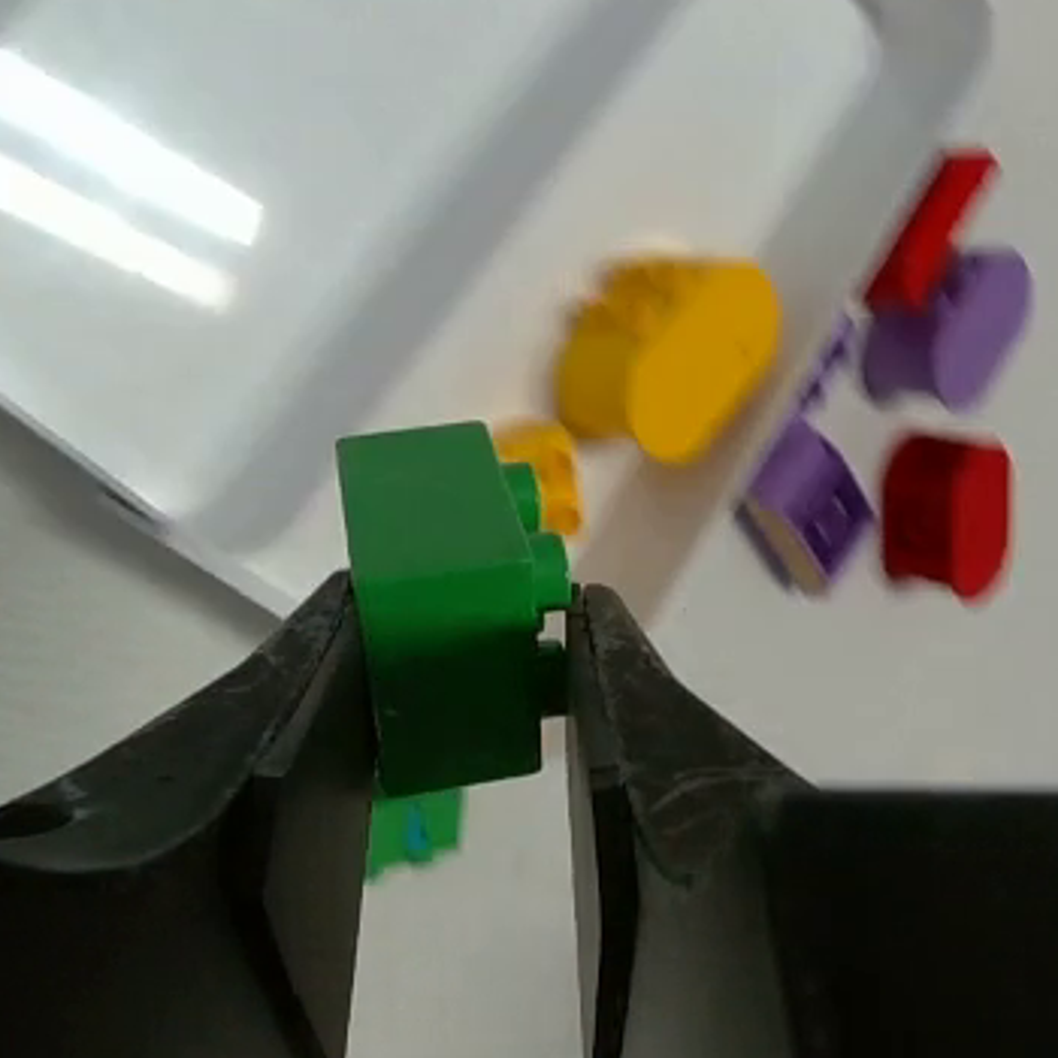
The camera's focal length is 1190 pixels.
Starting at the longer green lego @ 457,566 in the picture, which direction, left or right, leads horizontally to the yellow lego @ 672,349?
Options: left | right
right
If you pan a magnifier upward starting at the photo's bottom edge, which of the longer green lego @ 457,566 or the yellow lego @ 672,349 does it pass over first?
Options: the yellow lego | the longer green lego
the longer green lego
If the longer green lego @ 457,566 and the yellow lego @ 672,349 were slid sideways until both sat on one line of sight from the camera, which would block the view of the other, the yellow lego @ 672,349 or the longer green lego @ 457,566?
Options: the longer green lego | the yellow lego
the longer green lego
Seen by the camera, which item is not farther right, the yellow lego @ 672,349 or the longer green lego @ 457,566?
Options: the yellow lego | the longer green lego
the longer green lego
